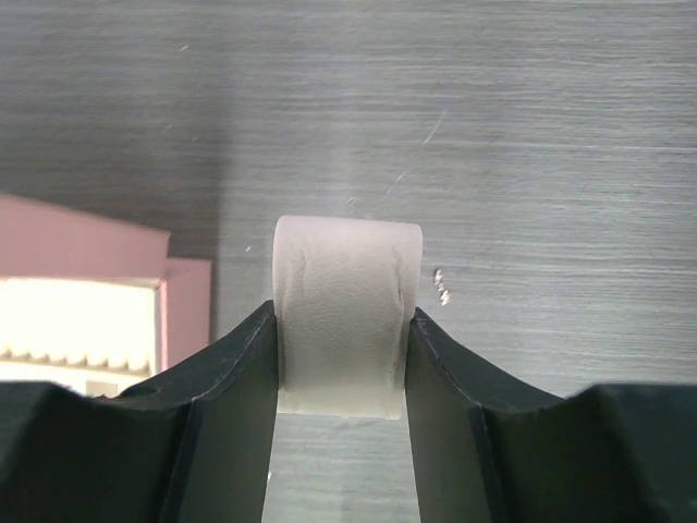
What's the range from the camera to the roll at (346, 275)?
12.3 cm.
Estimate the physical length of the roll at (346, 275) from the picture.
6.2 cm.
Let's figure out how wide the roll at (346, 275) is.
3.9 cm.
